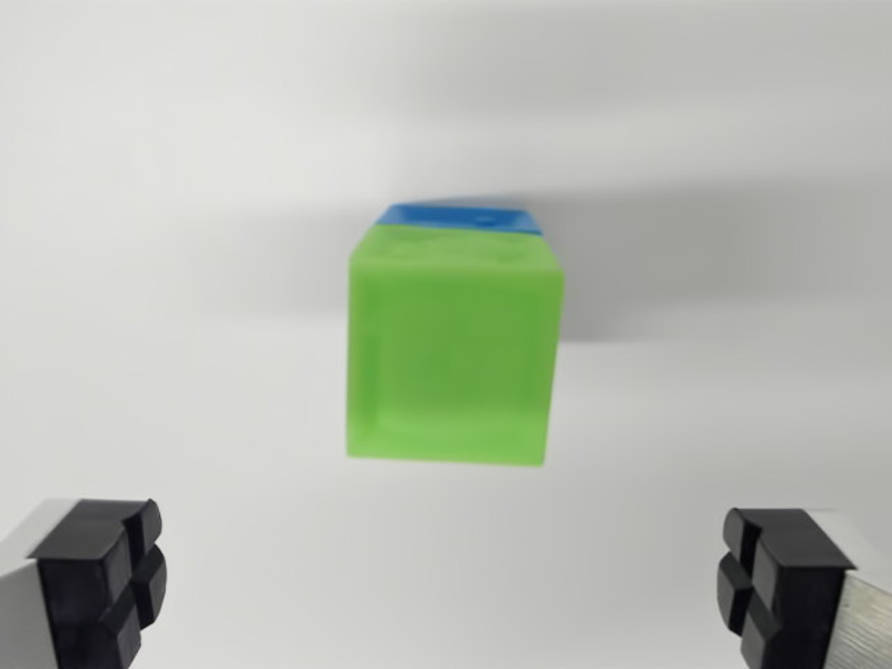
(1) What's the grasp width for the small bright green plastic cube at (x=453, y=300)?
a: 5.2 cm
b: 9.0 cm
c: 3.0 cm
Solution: a
